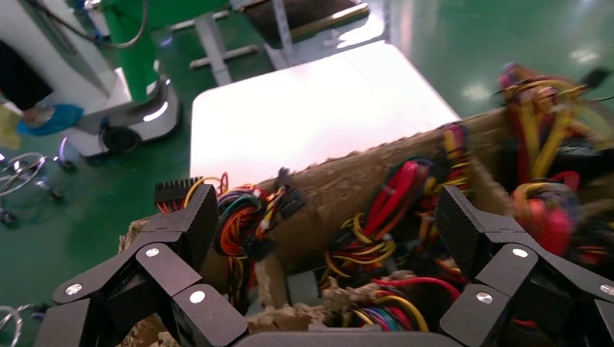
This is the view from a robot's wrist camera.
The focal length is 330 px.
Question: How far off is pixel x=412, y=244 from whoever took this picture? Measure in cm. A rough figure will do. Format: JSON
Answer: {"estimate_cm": 31}

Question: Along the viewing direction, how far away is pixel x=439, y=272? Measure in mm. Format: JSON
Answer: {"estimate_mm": 277}

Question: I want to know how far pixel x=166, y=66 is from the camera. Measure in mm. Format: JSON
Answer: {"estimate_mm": 2716}

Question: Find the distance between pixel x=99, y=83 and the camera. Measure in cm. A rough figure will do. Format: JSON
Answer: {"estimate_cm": 173}

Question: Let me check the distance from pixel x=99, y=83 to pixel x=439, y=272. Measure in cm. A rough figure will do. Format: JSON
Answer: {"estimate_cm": 196}

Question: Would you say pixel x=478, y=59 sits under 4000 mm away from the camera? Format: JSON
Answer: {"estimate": true}

